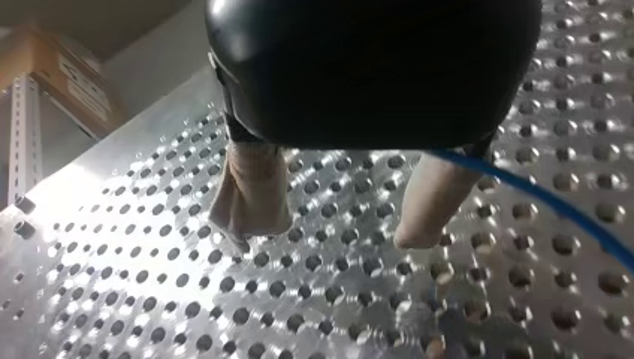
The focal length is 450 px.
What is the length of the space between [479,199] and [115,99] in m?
1.842

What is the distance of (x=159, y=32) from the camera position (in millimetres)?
2177

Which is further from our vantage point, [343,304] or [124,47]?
[124,47]

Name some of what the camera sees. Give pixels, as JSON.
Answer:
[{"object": "cable", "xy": [552, 205]}]

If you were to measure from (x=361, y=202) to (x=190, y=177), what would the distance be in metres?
0.117

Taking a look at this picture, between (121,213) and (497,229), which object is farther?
(121,213)

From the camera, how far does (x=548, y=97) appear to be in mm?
204

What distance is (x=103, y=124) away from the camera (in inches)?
56.36

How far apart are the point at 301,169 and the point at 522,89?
0.374 ft

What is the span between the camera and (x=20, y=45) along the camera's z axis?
1398mm

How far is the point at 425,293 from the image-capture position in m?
0.173

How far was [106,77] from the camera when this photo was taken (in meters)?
1.902

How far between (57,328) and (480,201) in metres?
0.223

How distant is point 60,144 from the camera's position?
1.364 metres

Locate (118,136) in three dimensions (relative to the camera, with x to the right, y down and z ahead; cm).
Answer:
(-15.0, -4.2, 33.6)

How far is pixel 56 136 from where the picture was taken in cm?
134.5

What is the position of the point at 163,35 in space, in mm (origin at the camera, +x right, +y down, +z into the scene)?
(-740, -740, 2131)

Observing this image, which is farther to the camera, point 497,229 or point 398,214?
point 398,214
